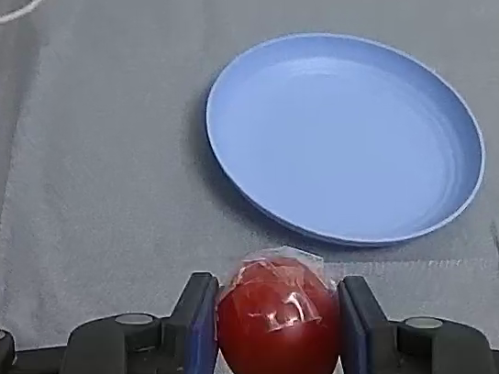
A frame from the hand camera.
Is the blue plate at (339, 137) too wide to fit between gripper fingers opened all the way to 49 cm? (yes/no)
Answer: no
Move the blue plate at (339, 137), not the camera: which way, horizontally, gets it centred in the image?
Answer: left
